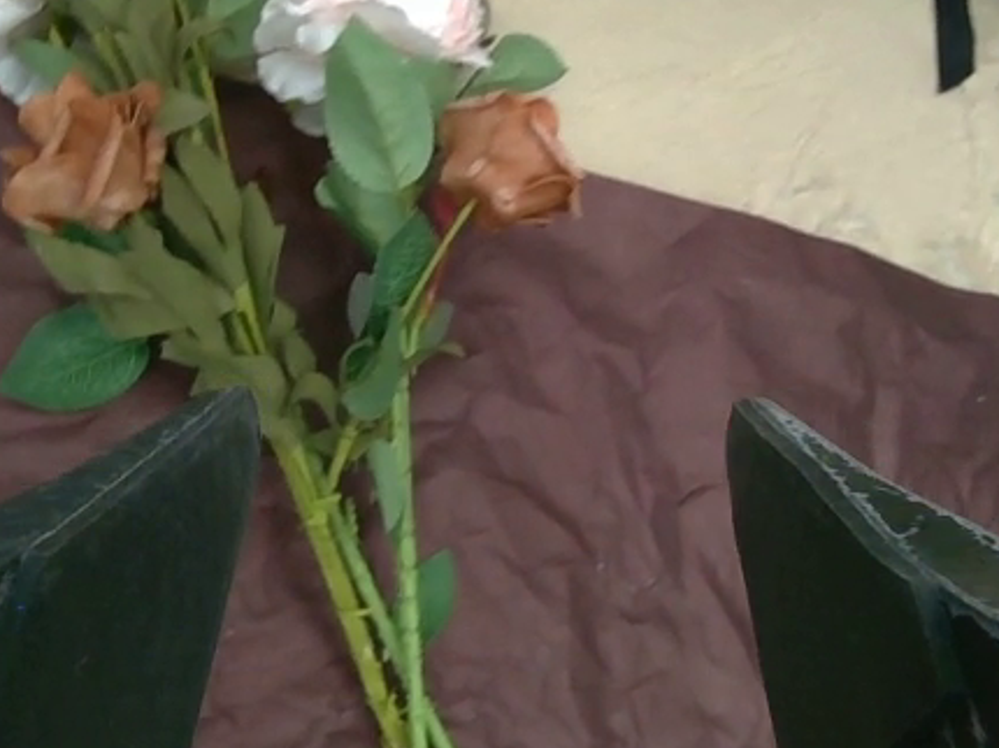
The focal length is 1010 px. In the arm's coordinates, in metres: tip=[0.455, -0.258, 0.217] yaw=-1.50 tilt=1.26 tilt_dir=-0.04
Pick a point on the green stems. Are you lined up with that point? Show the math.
Green stems: pixel (358, 579)
Going straight down, the gripper lands at: (310, 545)
Offset right in the image: about 0.016 m
Offset up in the image: about -0.009 m
Image right, in the arm's axes = (cos(yaw), sin(yaw)) = (cos(-1.50), sin(-1.50)) = (0.071, -0.997)
Image up, in the arm's axes = (-sin(yaw), cos(yaw)) = (0.997, 0.071)
Move = offset right * image right + offset up * image up = 0.016 * (0.071, -0.997) + (-0.009) * (0.997, 0.071) = (-0.008, -0.017) m
Target = tip + move = (0.455, -0.258) + (-0.008, -0.017) = (0.447, -0.275) m
Length of the move = sqrt((-0.008)^2 + (-0.017)^2) = 0.019 m
Lined up (within 0.02 m)? 0.019 < 0.02, so yes
